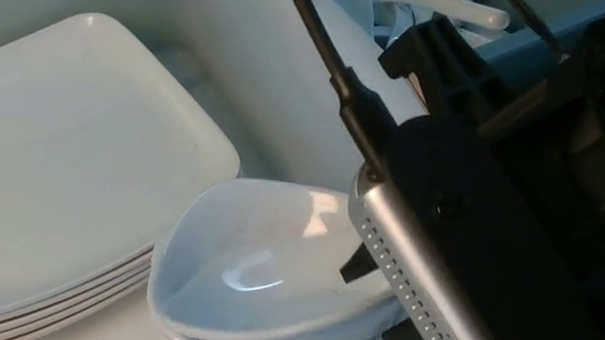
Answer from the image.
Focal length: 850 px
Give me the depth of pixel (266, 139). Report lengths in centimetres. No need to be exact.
~61 cm
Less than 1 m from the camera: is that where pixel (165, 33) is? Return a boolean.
True
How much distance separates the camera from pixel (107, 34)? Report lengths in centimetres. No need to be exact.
~63 cm
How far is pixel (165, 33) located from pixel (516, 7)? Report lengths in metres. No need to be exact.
~0.28 m
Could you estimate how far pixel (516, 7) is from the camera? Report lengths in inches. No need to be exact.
~28 in
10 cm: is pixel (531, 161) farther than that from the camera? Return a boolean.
True
